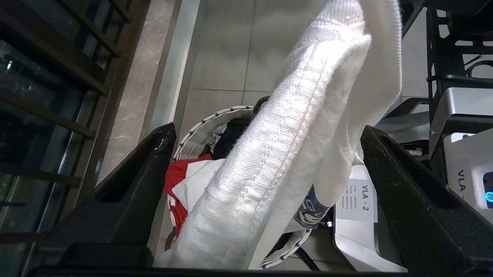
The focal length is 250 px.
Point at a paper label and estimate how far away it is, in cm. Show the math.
Pixel: (355, 205)
Endpoints: (356, 220), (358, 179)
Size in the image = √((358 − 356)² + (220 − 179)²) = 41 px
True size ≈ 9.6 cm
Depth = focal length × true size ÷ size in the image = 250 × 9.6 ÷ 41 = 58.5 cm
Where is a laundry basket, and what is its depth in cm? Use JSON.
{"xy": [199, 137], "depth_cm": 65.5}
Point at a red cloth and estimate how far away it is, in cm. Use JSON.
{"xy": [175, 176], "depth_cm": 54.3}
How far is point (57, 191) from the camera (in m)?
0.622
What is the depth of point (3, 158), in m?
0.495
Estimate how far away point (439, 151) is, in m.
0.433
